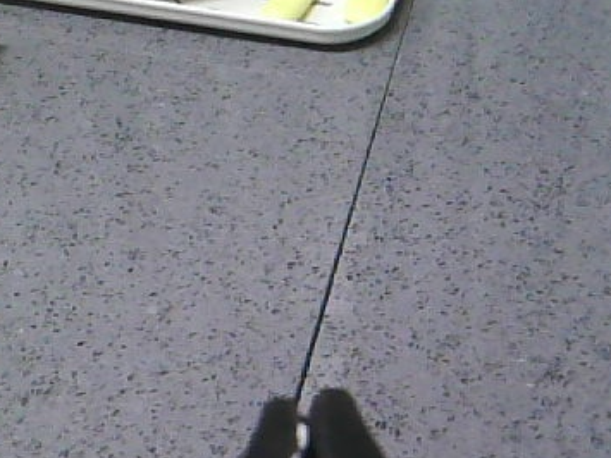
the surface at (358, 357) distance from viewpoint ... 30.1 cm.
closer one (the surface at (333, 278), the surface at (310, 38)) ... The surface at (333, 278).
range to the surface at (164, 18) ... 45.7 cm.
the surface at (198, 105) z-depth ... 41.0 cm.
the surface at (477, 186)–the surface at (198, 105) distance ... 14.0 cm.
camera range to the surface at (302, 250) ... 33.9 cm.
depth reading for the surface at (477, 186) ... 36.5 cm.
